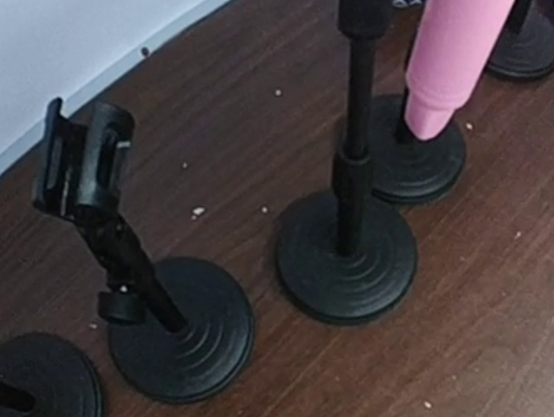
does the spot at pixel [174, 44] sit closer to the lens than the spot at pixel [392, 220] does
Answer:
No.
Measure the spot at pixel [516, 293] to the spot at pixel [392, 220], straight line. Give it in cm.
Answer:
Straight line: 11.5 cm.
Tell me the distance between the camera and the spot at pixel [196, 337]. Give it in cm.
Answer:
It's about 39.7 cm away.
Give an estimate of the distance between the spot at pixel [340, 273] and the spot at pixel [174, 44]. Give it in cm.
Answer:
Estimated: 30.5 cm.
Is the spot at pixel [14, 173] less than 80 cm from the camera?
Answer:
Yes.
